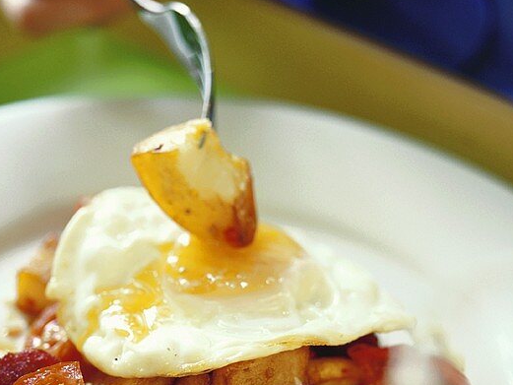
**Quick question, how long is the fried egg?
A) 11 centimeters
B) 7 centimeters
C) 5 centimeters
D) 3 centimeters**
A

